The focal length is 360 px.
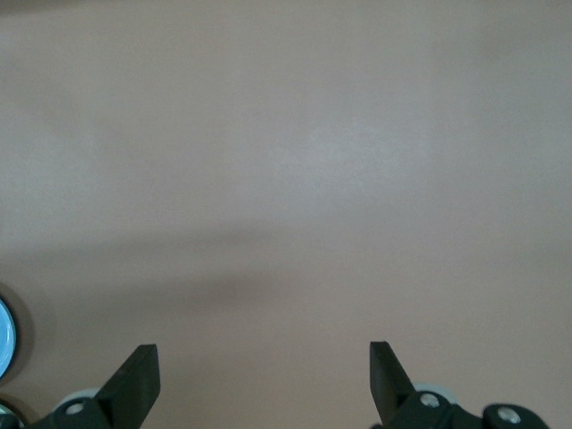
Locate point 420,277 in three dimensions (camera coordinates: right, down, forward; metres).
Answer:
(0.223, 0.104, 0.593)

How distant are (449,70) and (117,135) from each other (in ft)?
1.785

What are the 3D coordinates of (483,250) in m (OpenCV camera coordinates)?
(0.328, 0.059, 0.590)

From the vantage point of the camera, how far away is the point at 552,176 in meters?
0.582

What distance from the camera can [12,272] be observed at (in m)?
0.591

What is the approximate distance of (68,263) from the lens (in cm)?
59.1

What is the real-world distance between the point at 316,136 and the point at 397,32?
8.29 inches

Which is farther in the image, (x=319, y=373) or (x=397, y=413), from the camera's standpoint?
(x=319, y=373)

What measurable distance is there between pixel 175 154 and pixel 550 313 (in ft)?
2.223

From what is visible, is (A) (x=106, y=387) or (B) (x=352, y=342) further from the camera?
(B) (x=352, y=342)

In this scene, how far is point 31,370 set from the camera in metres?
0.601

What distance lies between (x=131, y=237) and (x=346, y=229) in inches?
13.88

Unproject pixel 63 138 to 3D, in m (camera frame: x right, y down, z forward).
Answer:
(-0.358, -0.122, 0.578)

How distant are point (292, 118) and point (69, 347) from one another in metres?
0.533

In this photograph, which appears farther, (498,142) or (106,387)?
(498,142)

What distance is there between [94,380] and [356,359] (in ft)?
1.456

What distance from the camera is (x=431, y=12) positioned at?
0.566 meters

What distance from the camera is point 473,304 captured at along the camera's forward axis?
0.595 m

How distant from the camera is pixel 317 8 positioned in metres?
0.566

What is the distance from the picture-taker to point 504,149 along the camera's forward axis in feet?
1.900

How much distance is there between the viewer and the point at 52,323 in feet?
1.958
